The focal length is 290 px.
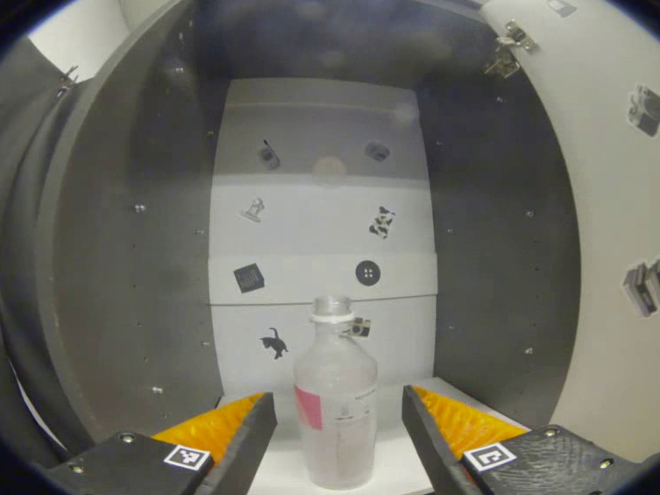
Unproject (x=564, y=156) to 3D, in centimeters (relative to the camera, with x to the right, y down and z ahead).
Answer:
(22.1, -10.1, 18.4)

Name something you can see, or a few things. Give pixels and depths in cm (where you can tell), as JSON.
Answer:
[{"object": "cabinet door", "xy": [656, 223]}, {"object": "clear plastic bottle", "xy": [337, 407]}, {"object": "white stickered back panel", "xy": [322, 232], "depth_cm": 43.6}]

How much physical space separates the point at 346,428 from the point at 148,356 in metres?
0.17

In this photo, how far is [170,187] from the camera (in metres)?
0.25

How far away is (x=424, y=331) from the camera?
1.435 ft

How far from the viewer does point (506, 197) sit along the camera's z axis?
0.941 feet

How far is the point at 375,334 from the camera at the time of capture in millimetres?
426

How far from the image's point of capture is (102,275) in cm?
13.2

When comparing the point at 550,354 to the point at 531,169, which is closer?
the point at 550,354

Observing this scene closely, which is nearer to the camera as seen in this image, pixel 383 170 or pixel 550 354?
pixel 550 354

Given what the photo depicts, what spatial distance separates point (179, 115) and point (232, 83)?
297mm

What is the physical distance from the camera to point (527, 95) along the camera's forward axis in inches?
8.44

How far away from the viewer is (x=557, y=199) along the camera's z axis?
0.679 ft

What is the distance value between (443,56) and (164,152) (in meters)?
0.45

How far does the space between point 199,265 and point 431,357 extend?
41.4 centimetres

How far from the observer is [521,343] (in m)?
0.25

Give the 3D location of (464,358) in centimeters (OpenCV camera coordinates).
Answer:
(20.0, 18.8, 35.2)

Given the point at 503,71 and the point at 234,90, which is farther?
the point at 234,90
